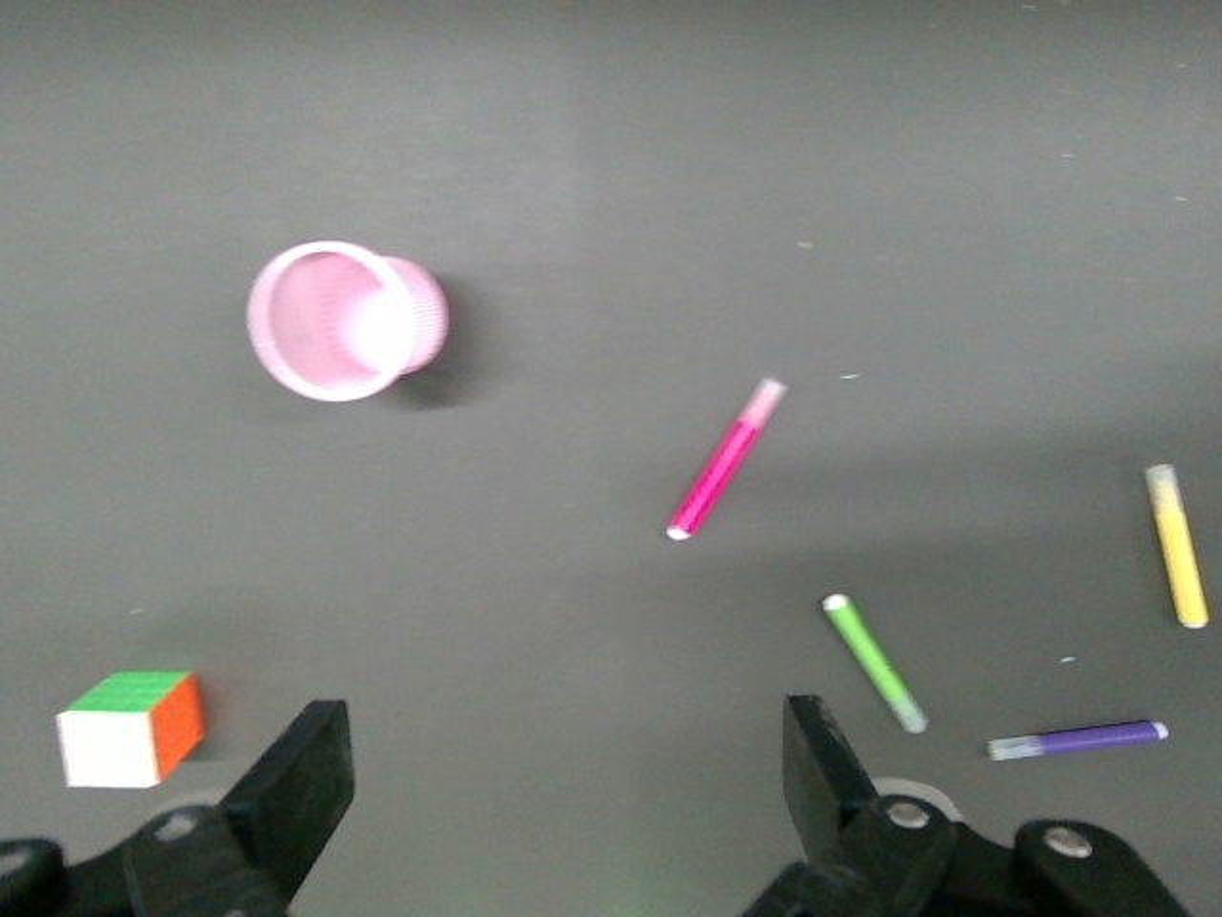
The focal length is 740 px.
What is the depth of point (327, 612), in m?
0.57
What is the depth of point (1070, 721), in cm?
58.7
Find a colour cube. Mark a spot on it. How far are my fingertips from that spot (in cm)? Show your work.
Where the fingertips would meet: pixel (570, 746), depth ≈ 16.4 cm
Colour cube: pixel (130, 726), depth ≈ 52.3 cm
Forward = object depth - fingertip depth = 52.3 - 16.4 = 35.9 cm
Right of the fingertips ≈ -33.7 cm
Down from the fingertips ≈ 12.3 cm
Distance = √(forward² + right² + down²) = √(35.9² + (-33.7)² + 12.3²) = 50.8 cm
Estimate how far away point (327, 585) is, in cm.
56.2
